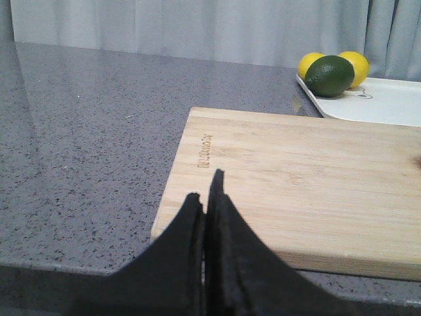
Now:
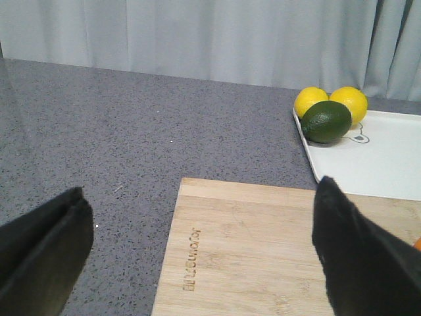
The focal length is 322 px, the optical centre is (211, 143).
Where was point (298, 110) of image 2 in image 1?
[301, 70]
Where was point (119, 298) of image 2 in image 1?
[133, 179]
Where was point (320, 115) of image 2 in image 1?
[324, 66]
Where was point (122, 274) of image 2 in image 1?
[135, 165]
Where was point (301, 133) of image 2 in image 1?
[306, 88]
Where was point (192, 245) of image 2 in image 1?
[204, 143]
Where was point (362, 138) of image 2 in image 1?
[366, 96]
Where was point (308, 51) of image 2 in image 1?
[308, 29]
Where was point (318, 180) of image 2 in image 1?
[326, 114]
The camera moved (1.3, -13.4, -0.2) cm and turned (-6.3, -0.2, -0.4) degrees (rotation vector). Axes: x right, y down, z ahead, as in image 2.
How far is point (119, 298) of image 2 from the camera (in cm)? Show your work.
In image 1: (133, 179)
Lens distortion: small
With the camera's turn undone = (133, 179) rotated by (6.3, 0.2, 0.4) degrees = (135, 143)
Shift in y = 143 - 298 = -155 px
Pixels from centre = 143 - 143 = 0 px
Depth = (focal length × move down - pixels from centre × move ahead) / shift = (322 × (-13.4) - 0 × (-0.2)) / (-155) = (-4314.8 - 0) / (-155) = -4314.8 / (-155) = 27.8 cm
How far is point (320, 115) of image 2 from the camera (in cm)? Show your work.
In image 1: (324, 66)
Lens distortion: small
With the camera's turn undone = (324, 66) rotated by (6.3, 0.2, 0.4) degrees = (330, 28)
Shift in y = 28 - 115 = -87 px
Pixels from centre = 28 - 143 = -115 px
Depth = (focal length × move down - pixels from centre × move ahead) / shift = (322 × (-13.4) - (-115) × (-0.2)) / (-87) = (-4314.8 - 23) / (-87) = -4337.8 / (-87) = 49.9 cm
